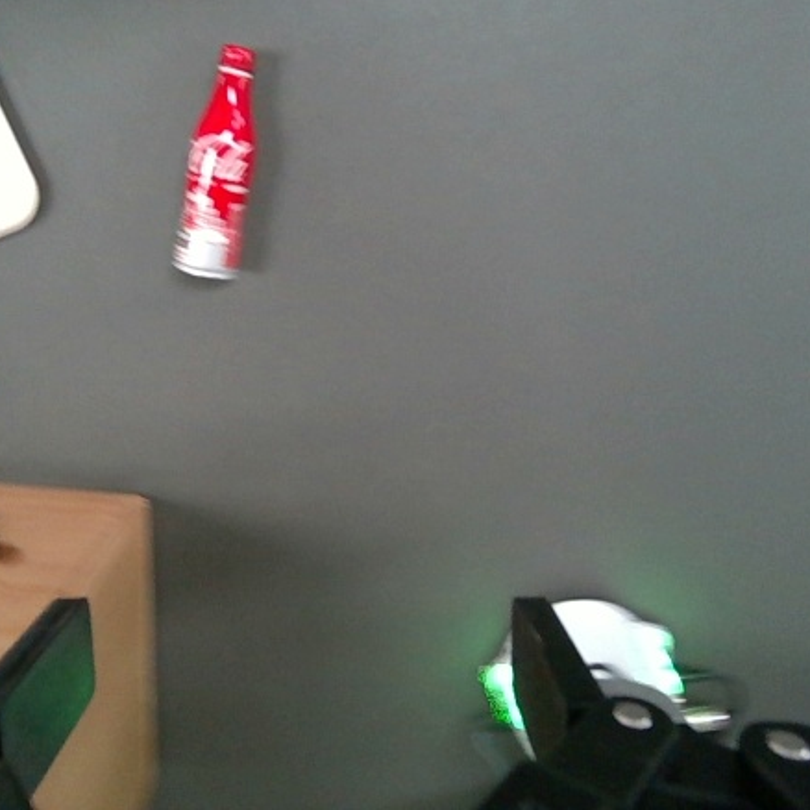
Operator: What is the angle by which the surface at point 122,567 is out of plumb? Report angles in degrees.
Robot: 2 degrees.
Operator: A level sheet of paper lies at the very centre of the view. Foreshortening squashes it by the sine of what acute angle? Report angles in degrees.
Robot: 70 degrees.
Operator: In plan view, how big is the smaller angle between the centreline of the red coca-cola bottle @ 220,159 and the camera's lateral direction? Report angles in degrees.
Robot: 76 degrees.
